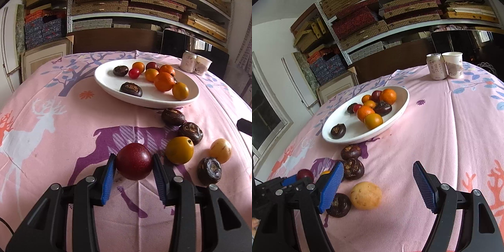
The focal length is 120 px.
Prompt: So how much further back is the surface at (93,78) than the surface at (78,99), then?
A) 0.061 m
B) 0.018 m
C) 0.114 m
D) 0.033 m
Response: A

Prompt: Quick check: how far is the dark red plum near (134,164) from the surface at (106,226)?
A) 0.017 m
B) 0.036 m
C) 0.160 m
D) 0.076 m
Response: D

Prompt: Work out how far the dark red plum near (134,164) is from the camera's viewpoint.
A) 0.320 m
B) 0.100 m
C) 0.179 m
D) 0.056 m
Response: B

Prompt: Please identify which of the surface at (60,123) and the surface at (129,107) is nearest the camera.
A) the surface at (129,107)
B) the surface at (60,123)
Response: B

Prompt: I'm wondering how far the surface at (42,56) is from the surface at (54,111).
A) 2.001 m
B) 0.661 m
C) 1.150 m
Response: C

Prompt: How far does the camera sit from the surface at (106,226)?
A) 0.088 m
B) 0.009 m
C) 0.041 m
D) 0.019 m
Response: A

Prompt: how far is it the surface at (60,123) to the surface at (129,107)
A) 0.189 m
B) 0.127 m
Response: B

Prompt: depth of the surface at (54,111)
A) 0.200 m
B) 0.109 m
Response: A

